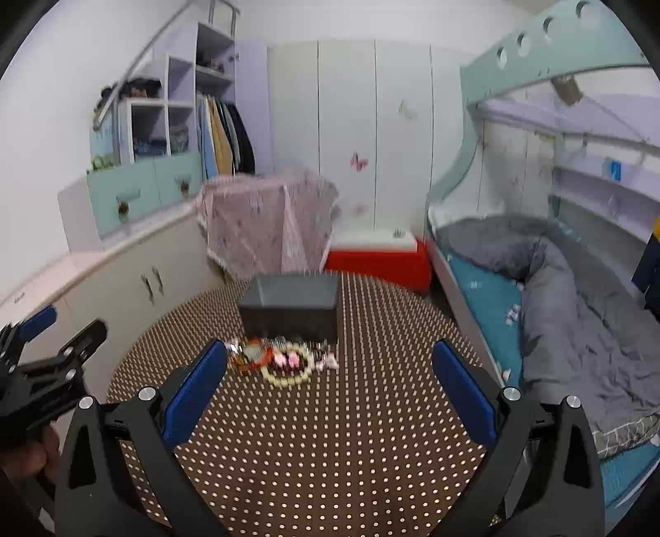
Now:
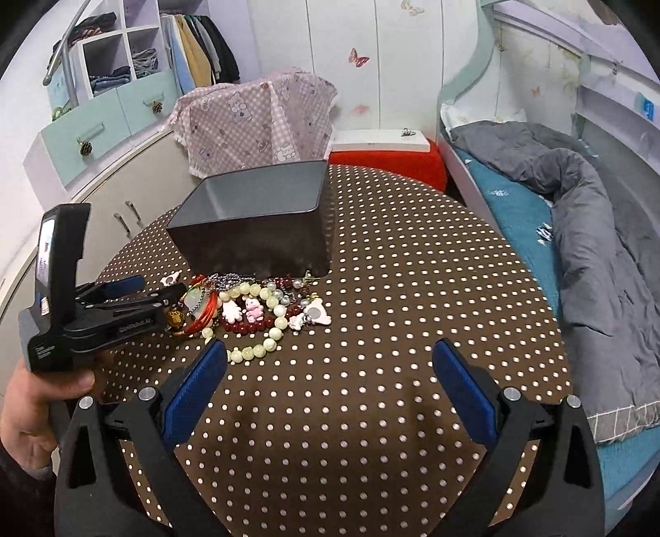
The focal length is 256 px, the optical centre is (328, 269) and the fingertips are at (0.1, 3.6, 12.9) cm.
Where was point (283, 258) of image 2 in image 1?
[310, 333]
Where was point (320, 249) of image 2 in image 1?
[334, 328]
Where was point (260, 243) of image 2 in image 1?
[293, 323]
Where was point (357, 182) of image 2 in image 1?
[355, 288]
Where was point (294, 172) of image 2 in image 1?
[317, 281]
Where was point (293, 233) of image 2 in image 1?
[319, 318]
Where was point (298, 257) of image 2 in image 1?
[320, 333]
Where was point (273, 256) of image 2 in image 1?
[303, 331]
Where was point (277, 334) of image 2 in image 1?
[309, 372]
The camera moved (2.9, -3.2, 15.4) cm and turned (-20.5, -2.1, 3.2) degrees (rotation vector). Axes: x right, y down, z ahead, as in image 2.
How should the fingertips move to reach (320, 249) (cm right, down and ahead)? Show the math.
Match in image 1: (334, 328)
Lens distortion: small
With the camera's turn undone = (334, 328) rotated by (20.5, 2.1, -3.2) degrees = (344, 235)
Shift in x = 344 - 320 = 24 px
Pixels from centre = 344 - 328 = 16 px
Depth = (focal length * move right - pixels from centre * move ahead) / shift = (256 * 2.9 - 16 * 15.4) / 24 = (742.4 - 246.4) / 24 = 496 / 24 = 20.7 cm
Right of the camera = (x - centre x) * depth / focal length = (320 - 328) * 20.7 / 256 = -0.6 cm
Down from the camera = (y - centre y) * depth / focal length = (249 - 269) * 20.7 / 256 = -1.6 cm
Offset = (right, down, depth) - fingertips = (-0.6, -1.6, 20.7) - (0.1, 3.6, 12.9) = (-0.7, -5.2, 7.8) cm
Between the fingers? no
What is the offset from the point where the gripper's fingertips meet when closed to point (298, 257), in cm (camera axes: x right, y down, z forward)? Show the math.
Match in image 1: (320, 333)
Lens distortion: small
With the camera's turn undone = (320, 333) rotated by (20.5, 2.1, -3.2) degrees = (331, 240)
Shift in x = 331 - 298 = 33 px
Pixels from centre = 331 - 328 = 3 px
Depth = (focal length * move right - pixels from centre * move ahead) / shift = (256 * 2.9 - 3 * 15.4) / 33 = (742.4 - 46.2) / 33 = 696.2 / 33 = 21.1 cm
Right of the camera = (x - centre x) * depth / focal length = (298 - 328) * 21.1 / 256 = -2.5 cm
Down from the camera = (y - centre y) * depth / focal length = (257 - 269) * 21.1 / 256 = -1.0 cm
Offset = (right, down, depth) - fingertips = (-2.5, -1.0, 21.1) - (0.1, 3.6, 12.9) = (-2.6, -4.6, 8.2) cm
Between the fingers? no
